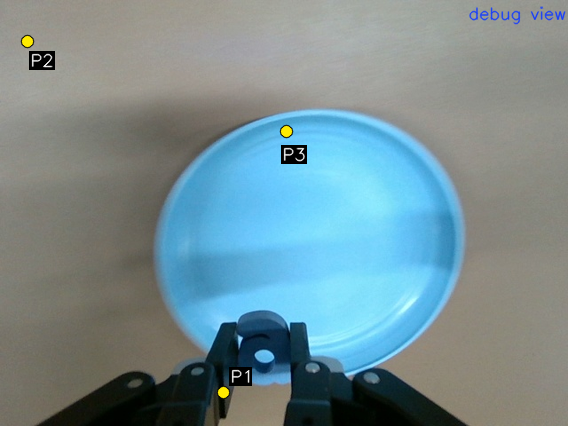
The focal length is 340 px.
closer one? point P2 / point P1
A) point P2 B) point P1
B) point P1
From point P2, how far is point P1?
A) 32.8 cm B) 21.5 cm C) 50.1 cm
B) 21.5 cm
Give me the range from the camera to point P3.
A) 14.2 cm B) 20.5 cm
B) 20.5 cm
